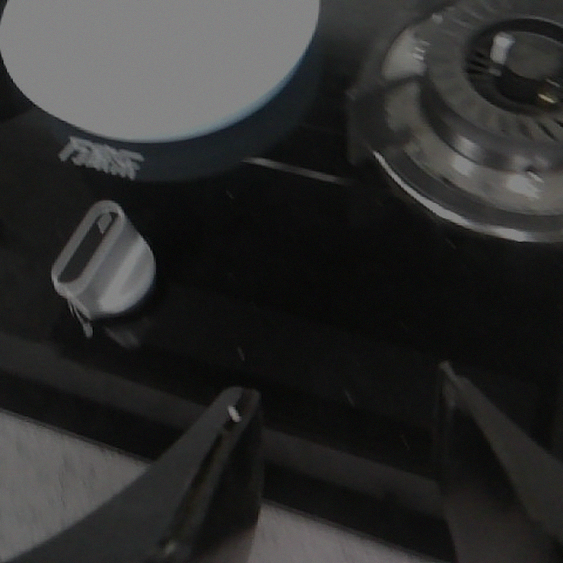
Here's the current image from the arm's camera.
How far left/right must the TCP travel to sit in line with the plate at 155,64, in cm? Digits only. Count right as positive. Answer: -11.2
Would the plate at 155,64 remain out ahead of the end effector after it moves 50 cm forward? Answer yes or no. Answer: No
